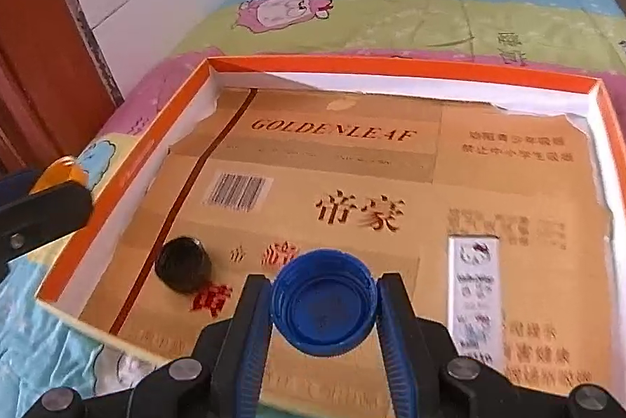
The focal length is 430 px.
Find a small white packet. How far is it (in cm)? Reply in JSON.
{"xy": [474, 292], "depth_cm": 18.2}
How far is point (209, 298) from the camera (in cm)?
21.4
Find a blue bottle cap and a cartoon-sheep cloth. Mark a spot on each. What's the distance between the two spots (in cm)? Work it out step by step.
Blue bottle cap: pixel (324, 311), depth ≈ 11.9 cm
Cartoon-sheep cloth: pixel (436, 14), depth ≈ 40.4 cm
Offset across the image ≈ 23.0 cm
Depth offset = 40.4 - 11.9 = 28.5 cm
Total distance = sqrt(offset across the image^2 + depth offset^2) = sqrt(23.0^2 + 28.5^2) = 36.6 cm
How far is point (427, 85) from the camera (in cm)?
29.5
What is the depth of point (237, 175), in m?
0.270
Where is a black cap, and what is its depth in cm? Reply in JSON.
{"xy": [184, 261], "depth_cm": 22.0}
